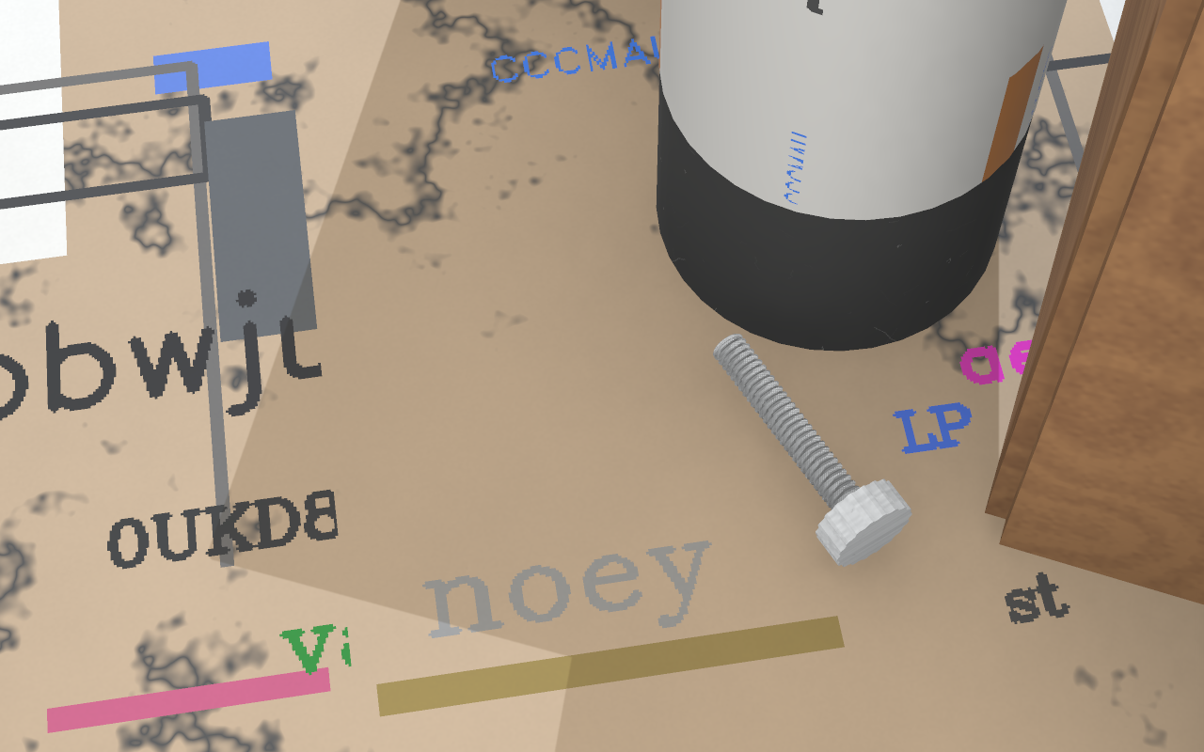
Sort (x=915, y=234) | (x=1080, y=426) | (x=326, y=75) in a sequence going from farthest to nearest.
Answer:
(x=326, y=75)
(x=915, y=234)
(x=1080, y=426)

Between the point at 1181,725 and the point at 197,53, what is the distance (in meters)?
0.208

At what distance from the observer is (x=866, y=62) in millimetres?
278

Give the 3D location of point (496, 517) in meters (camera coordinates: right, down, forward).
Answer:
(-0.017, 0.023, 0.332)

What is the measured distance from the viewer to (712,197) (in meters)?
0.323

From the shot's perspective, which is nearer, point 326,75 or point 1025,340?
point 1025,340

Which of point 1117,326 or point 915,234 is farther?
point 915,234

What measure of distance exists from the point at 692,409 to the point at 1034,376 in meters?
0.068

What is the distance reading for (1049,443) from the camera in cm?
29.7

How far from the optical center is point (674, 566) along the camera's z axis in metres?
0.327

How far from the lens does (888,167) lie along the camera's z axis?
11.80 inches

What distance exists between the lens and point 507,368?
0.345 m

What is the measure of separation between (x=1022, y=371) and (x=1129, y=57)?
77 mm

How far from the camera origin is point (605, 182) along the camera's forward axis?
1.193ft

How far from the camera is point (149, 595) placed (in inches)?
12.83

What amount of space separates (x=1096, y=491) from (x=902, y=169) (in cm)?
5.6

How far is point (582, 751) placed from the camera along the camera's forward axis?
0.313 m

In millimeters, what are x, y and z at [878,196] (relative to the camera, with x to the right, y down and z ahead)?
(41, -27, 306)

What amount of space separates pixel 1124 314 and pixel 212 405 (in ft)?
0.506

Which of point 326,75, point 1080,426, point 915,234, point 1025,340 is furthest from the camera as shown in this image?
point 326,75

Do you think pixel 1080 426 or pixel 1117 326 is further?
pixel 1080 426

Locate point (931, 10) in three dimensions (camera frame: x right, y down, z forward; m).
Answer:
(0.043, -0.048, 0.269)

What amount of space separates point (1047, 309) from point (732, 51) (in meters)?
0.066
